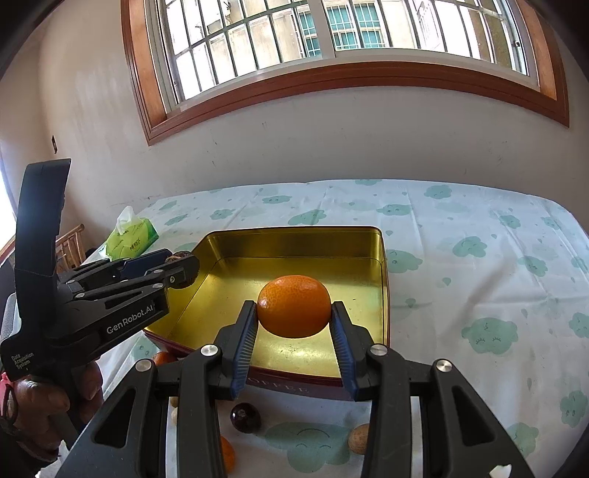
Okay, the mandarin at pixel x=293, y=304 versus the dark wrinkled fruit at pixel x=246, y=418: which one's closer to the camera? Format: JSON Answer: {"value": "mandarin"}
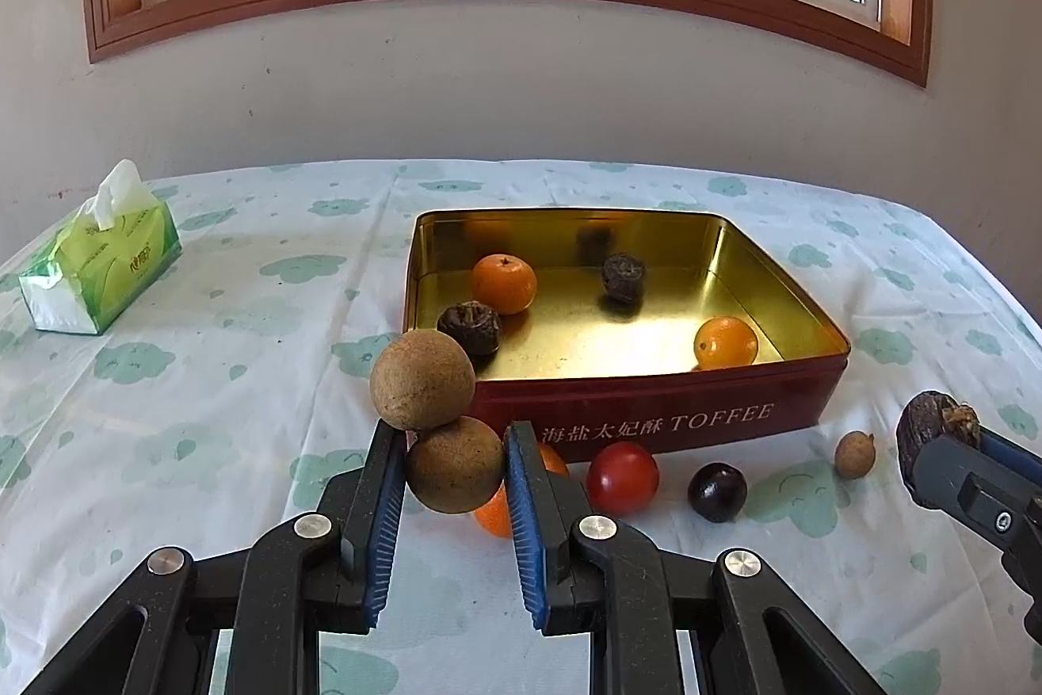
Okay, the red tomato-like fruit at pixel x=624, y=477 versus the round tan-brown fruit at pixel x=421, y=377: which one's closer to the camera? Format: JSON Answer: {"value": "round tan-brown fruit"}
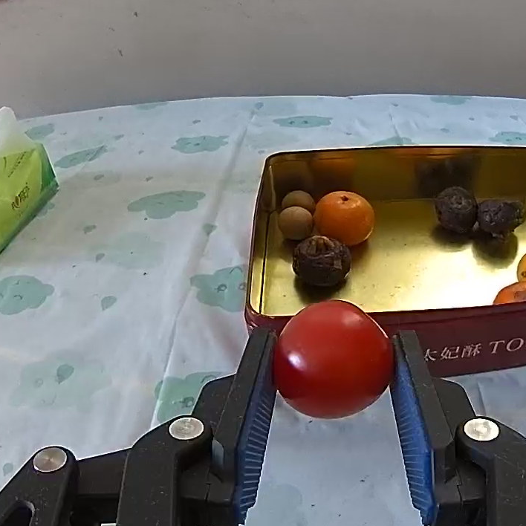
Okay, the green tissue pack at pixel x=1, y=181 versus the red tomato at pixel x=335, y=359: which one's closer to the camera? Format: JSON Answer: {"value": "red tomato"}
